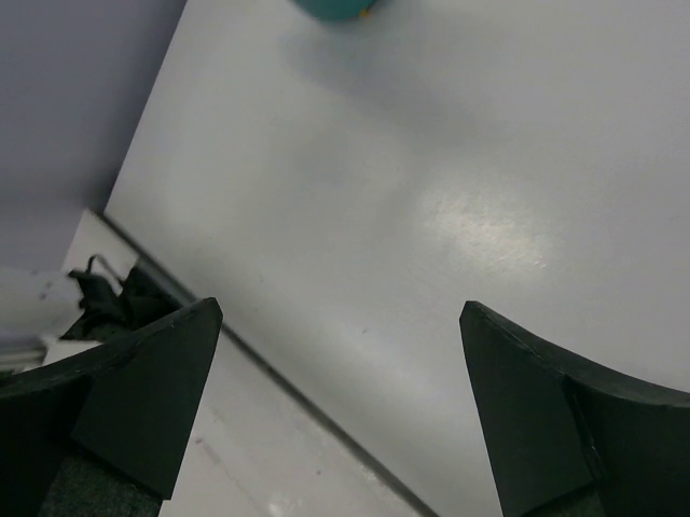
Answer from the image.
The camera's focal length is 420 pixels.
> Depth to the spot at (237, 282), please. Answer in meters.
The depth is 0.571 meters.
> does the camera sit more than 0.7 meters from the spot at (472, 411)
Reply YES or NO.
NO.
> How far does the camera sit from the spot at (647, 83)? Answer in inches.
That's 14.0 inches.
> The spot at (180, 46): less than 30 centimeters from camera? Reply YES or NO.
NO.
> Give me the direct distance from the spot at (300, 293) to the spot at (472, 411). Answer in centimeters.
It's about 23.6 centimeters.
